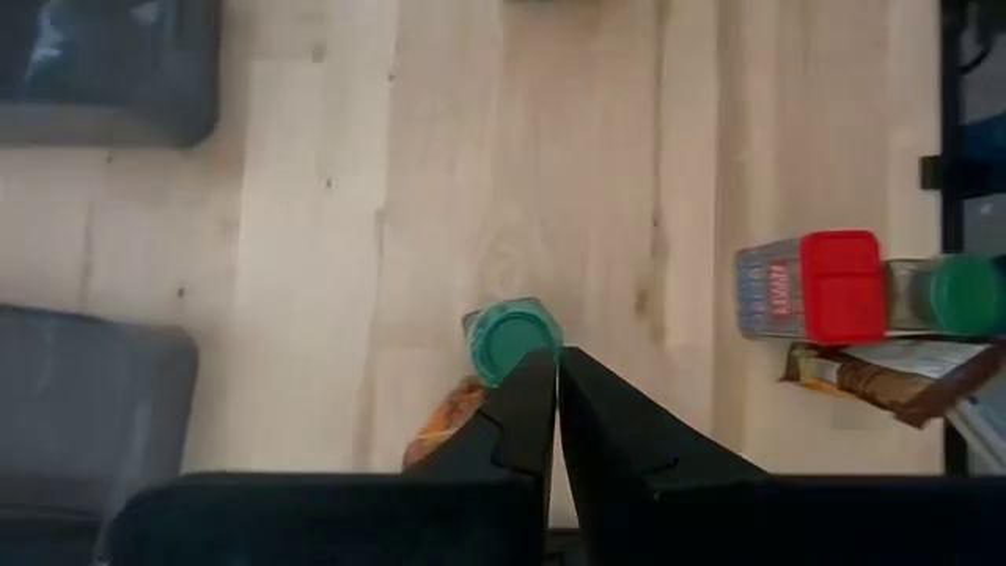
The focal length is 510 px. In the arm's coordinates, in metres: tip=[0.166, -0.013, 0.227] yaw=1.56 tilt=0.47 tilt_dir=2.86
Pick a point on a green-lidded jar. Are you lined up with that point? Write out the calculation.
Green-lidded jar: at (511, 329)
Going straight down, the gripper lands at: (492, 356)
Error right in the picture ≈ 0.009 m
Error up in the picture ≈ 0.012 m
Picture right, in the arm's axes = (cos(yaw), sin(yaw)) = (cos(1.56), sin(1.56)) = (0.011, 1.000)
Picture up, in the arm's axes = (-sin(yaw), cos(yaw)) = (-1.000, 0.011)
Move = error right · picture right + error up · picture up = 0.009 · (0.011, 1.000) + 0.012 · (-1.000, 0.011) = (-0.012, 0.009) m
New position = tip + move = (0.166, -0.013) + (-0.012, 0.009) = (0.154, -0.004) m
Distance to move = √((-0.012)² + 0.009²) = 0.015 m
Lined up (within 0.02 m)? 0.015 < 0.02, so yes
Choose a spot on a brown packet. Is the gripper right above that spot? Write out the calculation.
Brown packet: at (914, 374)
Going straight down, the gripper lands at: (492, 356)
Error right in the picture ≈ 0.230 m
Error up in the picture ≈ -0.013 m
Picture right, in the arm's axes = (cos(yaw), sin(yaw)) = (cos(1.56), sin(1.56)) = (0.011, 1.000)
Picture up, in the arm's axes = (-sin(yaw), cos(yaw)) = (-1.000, 0.011)
Move = error right · picture right + error up · picture up = 0.230 · (0.011, 1.000) + (-0.013) · (-1.000, 0.011) = (0.016, 0.230) m
New position = tip + move = (0.166, -0.013) + (0.016, 0.230) = (0.182, 0.217) m
Distance to move = √(0.016² + 0.230²) = 0.231 m
Lined up (within 0.02 m)? 0.231 ≥ 0.02, so no
